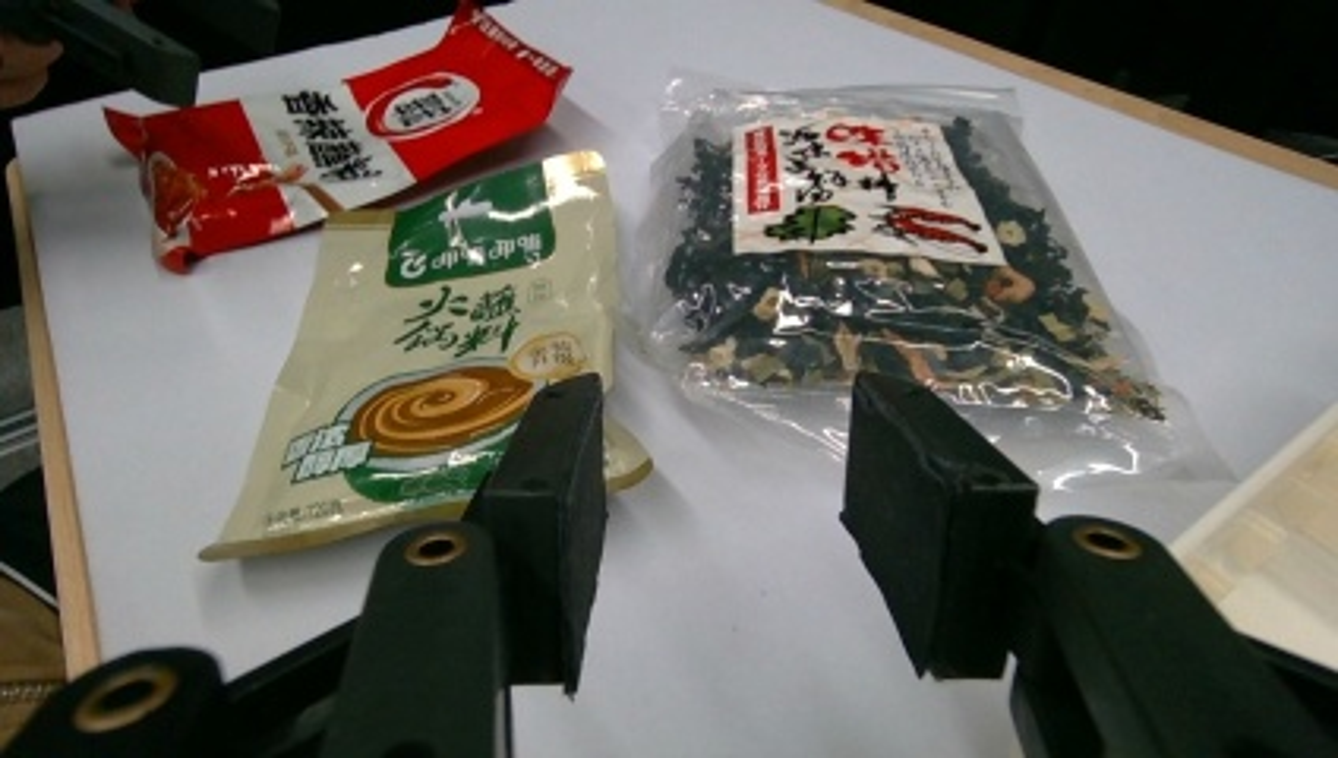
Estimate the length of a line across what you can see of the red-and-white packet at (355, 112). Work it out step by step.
Physical size ≈ 20.9 cm
Edges: (142, 191), (530, 48)
Size in the image = sqrt((530 - 142)^2 + (191 - 48)^2) = 414 px
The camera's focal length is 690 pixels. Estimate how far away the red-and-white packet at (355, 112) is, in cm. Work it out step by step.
Distance from the camera = focal length * physical size / size in the image = 690 * 20.9 / 414 = 34.8 cm
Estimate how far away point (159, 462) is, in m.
0.226
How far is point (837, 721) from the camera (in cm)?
16.6
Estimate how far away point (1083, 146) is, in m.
0.356
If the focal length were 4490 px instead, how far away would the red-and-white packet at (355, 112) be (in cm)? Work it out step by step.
Distance from the camera = focal length * physical size / size in the image = 4490 * 20.9 / 414 = 226.7 cm
